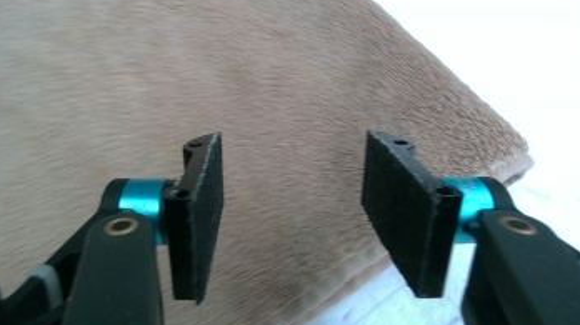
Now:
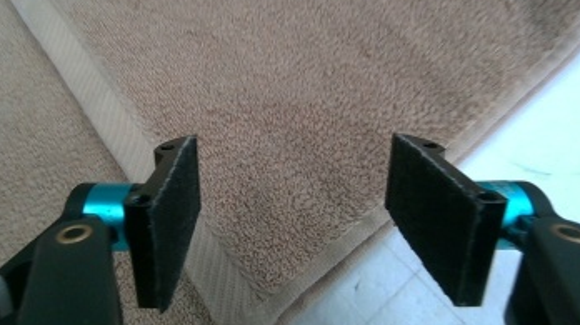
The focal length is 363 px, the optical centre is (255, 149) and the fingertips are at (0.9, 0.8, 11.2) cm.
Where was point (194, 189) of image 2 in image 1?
[220, 185]
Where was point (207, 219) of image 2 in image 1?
[226, 217]
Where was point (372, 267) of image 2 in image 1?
[370, 285]
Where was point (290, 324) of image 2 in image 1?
out of view
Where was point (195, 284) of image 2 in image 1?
[220, 280]
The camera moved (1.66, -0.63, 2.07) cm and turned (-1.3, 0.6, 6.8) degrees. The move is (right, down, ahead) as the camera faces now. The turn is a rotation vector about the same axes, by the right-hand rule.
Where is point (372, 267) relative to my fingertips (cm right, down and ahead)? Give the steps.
In image 1: (370, 285)
Lens distortion: small
Without the rotation = (370, 285) rotated by (1.3, -0.6, -6.8) degrees = (380, 261)
Shift in x = 380 - 372 = 8 px, too small to triangulate
Depth by eye ≈ 12.7 cm
Right of the camera = (x - centre x) × depth / focal length = (372 - 255) × 12.7 / 363 = 4.1 cm
Down from the camera = (y - centre y) × depth / focal length = (267 - 149) × 12.7 / 363 = 4.1 cm
Offset = (right, down, depth) - fingertips = (4.1, 4.1, 12.7) - (0.9, 0.8, 11.2) = (3.2, 3.3, 1.5) cm
Would the fingertips close on that exact spot? no
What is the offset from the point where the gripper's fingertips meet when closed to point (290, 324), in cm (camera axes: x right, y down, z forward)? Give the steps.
In image 1: out of view, so can't triangulate
Depth by eye ≈ 12.0 cm
Right of the camera = (x - centre x) × depth / focal length = (290 - 255) × 12.0 / 363 = 1.2 cm
Down from the camera = (y - centre y) × depth / focal length = (324 - 149) × 12.0 / 363 = 5.8 cm
Offset = (right, down, depth) - fingertips = (1.2, 5.8, 12.0) - (0.9, 0.8, 11.2) = (0.3, 5.0, 0.8) cm
Would the fingertips close on that exact spot? no
